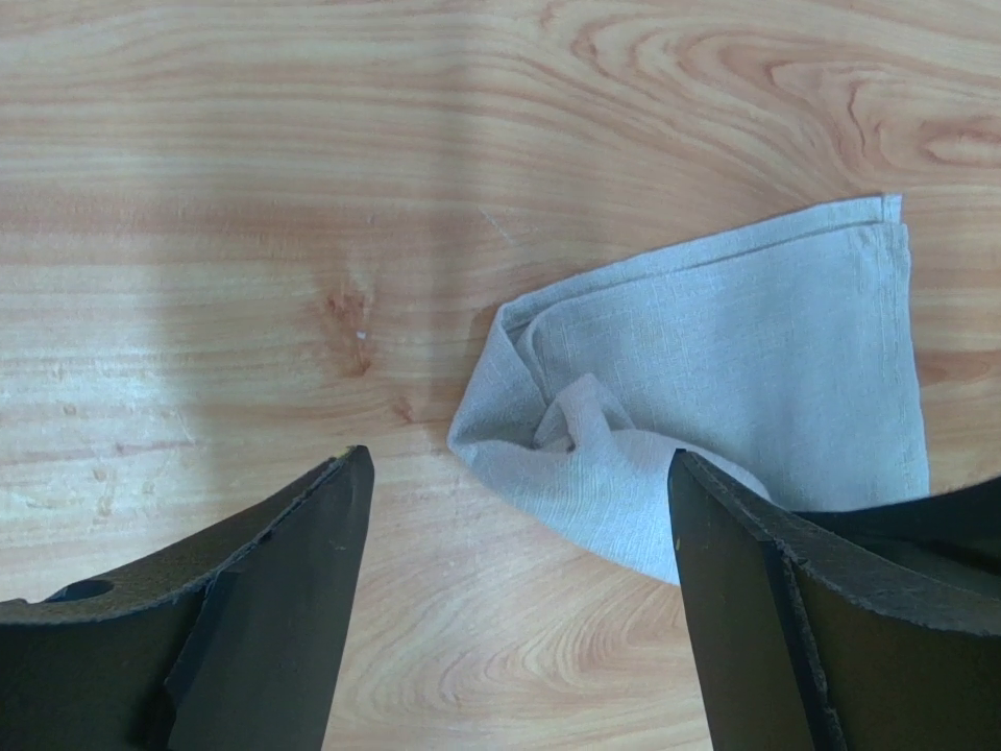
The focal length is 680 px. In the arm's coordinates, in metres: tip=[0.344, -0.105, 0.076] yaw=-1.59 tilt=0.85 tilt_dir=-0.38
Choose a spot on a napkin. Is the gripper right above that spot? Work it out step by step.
Napkin: pixel (772, 361)
Spot straight below the gripper: (441, 422)
Error right in the image: about 0.130 m
Error up in the image: about 0.017 m
Image right, in the arm's axes = (cos(yaw), sin(yaw)) = (cos(-1.59), sin(-1.59)) = (-0.019, -1.000)
Image up, in the arm's axes = (-sin(yaw), cos(yaw)) = (1.000, -0.019)
Move = error right * image right + error up * image up = 0.130 * (-0.019, -1.000) + 0.017 * (1.000, -0.019) = (0.015, -0.130) m
Target = tip + move = (0.344, -0.105) + (0.015, -0.130) = (0.359, -0.235) m
Distance to move = sqrt(0.015^2 + (-0.130)^2) = 0.131 m
Lined up (within 0.02 m)? 0.131 >= 0.02, so no
